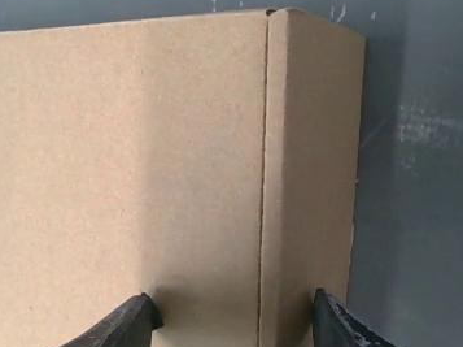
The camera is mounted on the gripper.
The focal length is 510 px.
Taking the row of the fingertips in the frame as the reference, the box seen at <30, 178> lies above it.
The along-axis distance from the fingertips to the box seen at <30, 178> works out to 4.0 cm.
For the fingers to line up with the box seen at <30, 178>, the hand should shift 6.6 cm left.
